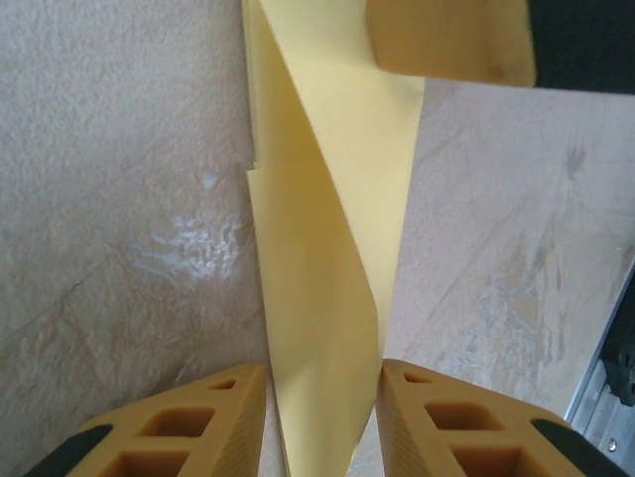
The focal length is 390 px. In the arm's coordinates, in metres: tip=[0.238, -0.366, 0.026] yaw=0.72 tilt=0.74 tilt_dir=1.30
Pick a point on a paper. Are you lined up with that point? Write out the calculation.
Paper: at (335, 119)
Spot straight below the gripper: (298, 366)
Error right in the picture ≈ 0.009 m
Error up in the picture ≈ 0.063 m
Picture right, in the arm's axes = (cos(yaw), sin(yaw)) = (cos(0.72), sin(0.72)) = (0.752, 0.659)
Picture up, in the arm's axes = (-sin(yaw), cos(yaw)) = (-0.659, 0.752)
Move = error right × picture right + error up × picture up = 0.009 × (0.752, 0.659) + 0.063 × (-0.659, 0.752) = (-0.035, 0.053) m
Target = tip + move = (0.238, -0.366) + (-0.035, 0.053) = (0.203, -0.313) m
Distance to move = √((-0.035)² + 0.053²) = 0.064 m
Lined up (within 0.02 m)? 0.064 ≥ 0.02, so no
